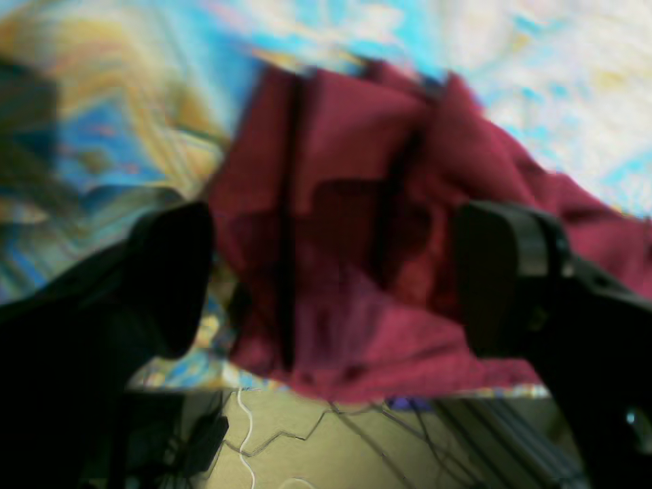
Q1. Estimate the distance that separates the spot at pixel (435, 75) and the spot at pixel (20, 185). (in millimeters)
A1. About 152 millimeters apart.

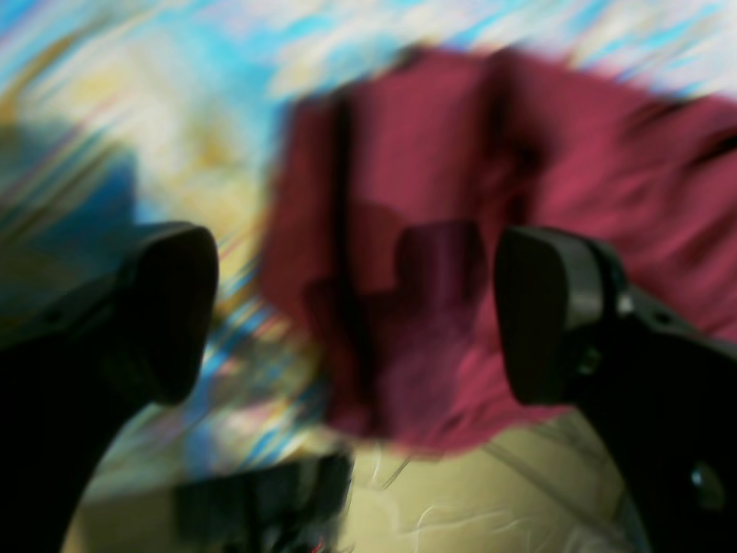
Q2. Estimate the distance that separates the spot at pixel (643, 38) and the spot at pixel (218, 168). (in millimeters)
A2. About 161 millimeters apart.

